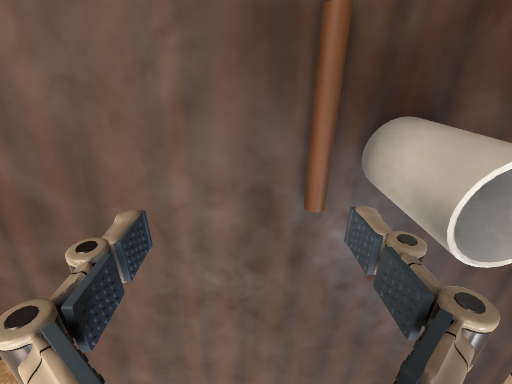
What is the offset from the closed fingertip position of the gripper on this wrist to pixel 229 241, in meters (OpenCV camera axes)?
(-0.019, 0.024, 0.080)

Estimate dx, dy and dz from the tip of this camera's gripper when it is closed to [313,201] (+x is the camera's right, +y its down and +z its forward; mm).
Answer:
(46, -11, 49)

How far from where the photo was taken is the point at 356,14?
0.152m

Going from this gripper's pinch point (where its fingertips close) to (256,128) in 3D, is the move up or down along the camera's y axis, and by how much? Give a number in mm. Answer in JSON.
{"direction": "up", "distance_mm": 62}

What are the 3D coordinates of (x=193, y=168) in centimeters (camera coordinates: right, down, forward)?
(-4.6, -1.7, 18.9)

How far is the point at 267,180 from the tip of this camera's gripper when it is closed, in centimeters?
6.4

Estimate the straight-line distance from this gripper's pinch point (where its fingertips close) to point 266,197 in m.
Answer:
0.066

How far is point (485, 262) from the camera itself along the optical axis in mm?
121

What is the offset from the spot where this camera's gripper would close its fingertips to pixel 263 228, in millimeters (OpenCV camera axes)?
(10, 13, 76)

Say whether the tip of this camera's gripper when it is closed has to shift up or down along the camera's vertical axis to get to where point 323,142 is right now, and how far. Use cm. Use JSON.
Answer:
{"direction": "up", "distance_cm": 5.1}

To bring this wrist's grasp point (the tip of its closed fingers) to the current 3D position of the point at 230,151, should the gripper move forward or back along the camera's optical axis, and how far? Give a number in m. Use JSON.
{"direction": "forward", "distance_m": 0.046}

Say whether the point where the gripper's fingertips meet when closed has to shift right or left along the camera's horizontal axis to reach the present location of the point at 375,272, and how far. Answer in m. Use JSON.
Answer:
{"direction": "right", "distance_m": 0.060}

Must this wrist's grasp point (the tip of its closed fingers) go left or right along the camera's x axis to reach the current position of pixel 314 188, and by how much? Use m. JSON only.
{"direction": "right", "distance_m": 0.046}

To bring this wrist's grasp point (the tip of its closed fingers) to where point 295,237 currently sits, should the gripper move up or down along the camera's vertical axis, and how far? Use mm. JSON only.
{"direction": "down", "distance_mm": 21}

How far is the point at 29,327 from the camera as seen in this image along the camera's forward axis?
70 mm

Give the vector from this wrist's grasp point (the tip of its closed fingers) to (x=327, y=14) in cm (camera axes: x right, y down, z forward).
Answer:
(4.3, -11.6, 0.2)

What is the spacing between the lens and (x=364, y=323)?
0.893 ft

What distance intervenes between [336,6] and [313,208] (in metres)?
0.124
